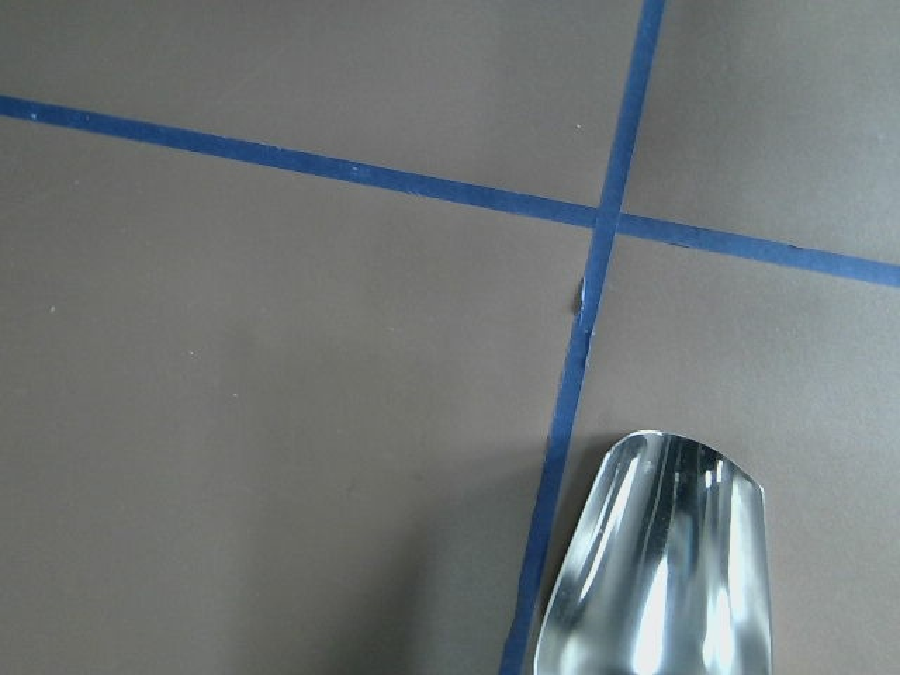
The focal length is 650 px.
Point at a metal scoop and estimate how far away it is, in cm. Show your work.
Position in the image: (661, 594)
Edges: (567, 552), (765, 552)
Size in pixels = 765 - 567 = 198 px
Actual size: about 8.6 cm
Depth = focal length * actual size / size in pixels = 650 * 8.6 / 198 = 28.2 cm
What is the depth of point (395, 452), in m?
0.312
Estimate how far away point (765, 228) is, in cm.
30.3
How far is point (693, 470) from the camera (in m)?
0.292
